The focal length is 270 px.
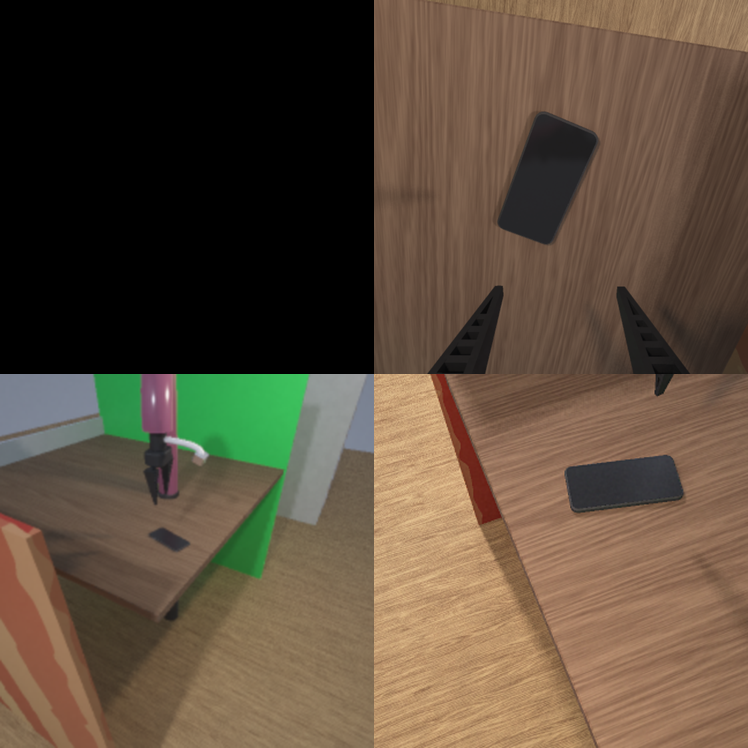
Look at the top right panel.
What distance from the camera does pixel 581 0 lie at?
2.914 ft

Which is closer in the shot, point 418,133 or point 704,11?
point 418,133

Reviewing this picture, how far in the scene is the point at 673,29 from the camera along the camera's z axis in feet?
2.983

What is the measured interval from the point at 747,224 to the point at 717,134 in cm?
11.6

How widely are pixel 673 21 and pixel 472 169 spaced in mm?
930

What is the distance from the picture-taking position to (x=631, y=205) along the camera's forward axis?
1.005ft

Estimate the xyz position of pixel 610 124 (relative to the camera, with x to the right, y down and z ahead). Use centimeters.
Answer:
(5.0, -6.3, 27.6)

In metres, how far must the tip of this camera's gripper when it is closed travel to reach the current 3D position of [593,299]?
0.216

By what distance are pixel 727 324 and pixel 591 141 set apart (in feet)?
1.019

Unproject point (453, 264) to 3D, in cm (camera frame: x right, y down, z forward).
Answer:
(-13.5, 9.8, 34.1)

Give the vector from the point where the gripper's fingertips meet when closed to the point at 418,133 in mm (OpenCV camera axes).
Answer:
(-148, -117, 125)

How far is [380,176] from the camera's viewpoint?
0.303 metres

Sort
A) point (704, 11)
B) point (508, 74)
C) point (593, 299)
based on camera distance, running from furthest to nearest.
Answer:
point (704, 11)
point (593, 299)
point (508, 74)

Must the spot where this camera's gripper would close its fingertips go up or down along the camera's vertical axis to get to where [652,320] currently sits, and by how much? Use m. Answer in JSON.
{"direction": "down", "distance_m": 0.117}

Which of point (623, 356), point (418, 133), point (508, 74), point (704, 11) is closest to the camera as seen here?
point (508, 74)

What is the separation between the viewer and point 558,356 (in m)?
0.392

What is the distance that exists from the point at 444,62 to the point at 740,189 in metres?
0.332

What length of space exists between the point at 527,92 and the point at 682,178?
186mm

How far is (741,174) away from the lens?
11.41 inches

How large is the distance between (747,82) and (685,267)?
214mm

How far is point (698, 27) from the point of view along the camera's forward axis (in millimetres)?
905

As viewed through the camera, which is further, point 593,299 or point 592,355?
point 592,355

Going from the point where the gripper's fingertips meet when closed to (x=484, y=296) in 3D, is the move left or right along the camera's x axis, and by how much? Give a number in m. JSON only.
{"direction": "left", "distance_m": 0.099}

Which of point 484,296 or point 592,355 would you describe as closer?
point 484,296

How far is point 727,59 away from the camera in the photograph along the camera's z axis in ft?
0.826

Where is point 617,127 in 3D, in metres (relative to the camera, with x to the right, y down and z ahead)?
(0.057, -0.061, 0.276)

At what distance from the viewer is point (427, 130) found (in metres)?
0.283
